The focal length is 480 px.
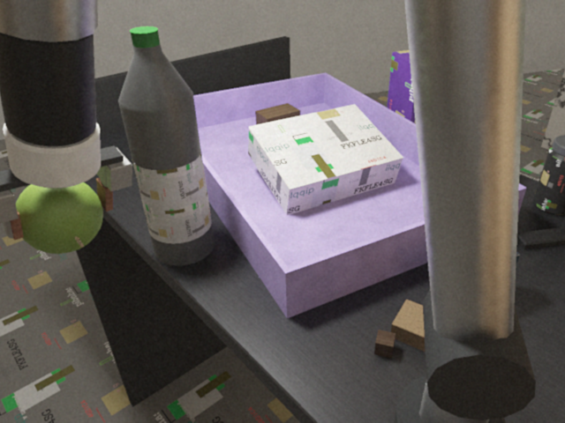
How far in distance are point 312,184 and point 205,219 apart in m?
0.179

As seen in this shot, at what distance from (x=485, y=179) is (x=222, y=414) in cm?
135.5

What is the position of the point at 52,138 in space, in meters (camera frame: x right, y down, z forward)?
(-0.145, -0.046, 0.309)

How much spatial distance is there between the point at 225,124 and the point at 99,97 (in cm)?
26.2

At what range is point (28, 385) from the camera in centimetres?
154.8

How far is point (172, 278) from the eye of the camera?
2.181 ft

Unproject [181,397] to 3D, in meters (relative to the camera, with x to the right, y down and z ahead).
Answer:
(-0.310, 0.573, 1.486)

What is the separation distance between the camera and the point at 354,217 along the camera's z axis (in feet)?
2.504

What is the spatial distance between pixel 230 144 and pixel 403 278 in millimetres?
501

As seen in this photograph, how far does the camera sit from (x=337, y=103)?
3.647 feet

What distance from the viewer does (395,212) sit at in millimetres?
770

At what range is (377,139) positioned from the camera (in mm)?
830

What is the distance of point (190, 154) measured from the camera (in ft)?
1.984

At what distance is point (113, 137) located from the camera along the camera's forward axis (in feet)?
3.406

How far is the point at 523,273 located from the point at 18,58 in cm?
63.2

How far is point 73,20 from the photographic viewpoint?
0.880ft

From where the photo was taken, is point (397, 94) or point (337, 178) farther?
point (397, 94)

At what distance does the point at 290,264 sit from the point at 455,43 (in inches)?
18.80

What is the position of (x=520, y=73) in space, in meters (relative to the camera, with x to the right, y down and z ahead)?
(0.126, -0.073, 0.243)
